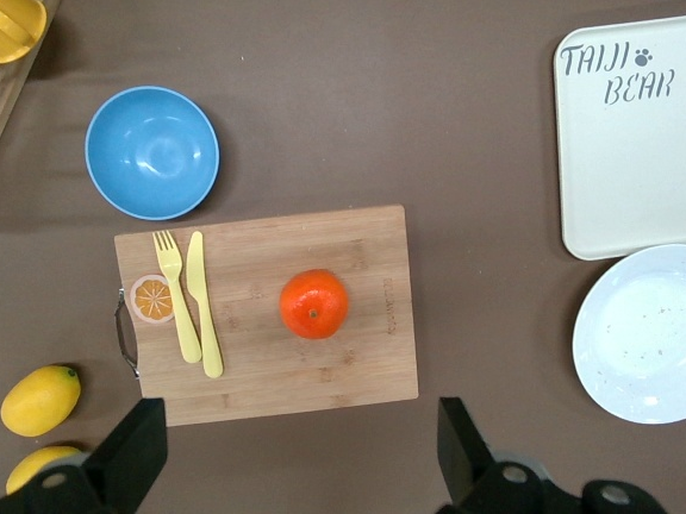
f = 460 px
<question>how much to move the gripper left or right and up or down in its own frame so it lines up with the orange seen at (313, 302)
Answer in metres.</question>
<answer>left 0.009 m, down 0.036 m</answer>
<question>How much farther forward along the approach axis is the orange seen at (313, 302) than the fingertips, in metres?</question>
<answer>about 0.310 m</answer>
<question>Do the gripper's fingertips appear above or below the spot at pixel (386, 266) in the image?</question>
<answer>below</answer>
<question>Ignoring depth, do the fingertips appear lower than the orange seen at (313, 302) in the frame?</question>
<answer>yes</answer>
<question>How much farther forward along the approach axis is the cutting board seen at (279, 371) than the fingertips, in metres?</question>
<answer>about 0.372 m</answer>
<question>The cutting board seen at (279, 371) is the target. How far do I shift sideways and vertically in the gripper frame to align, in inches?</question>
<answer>left 2.1 in, down 5.3 in</answer>
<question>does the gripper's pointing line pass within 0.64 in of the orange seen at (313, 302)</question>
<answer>no</answer>
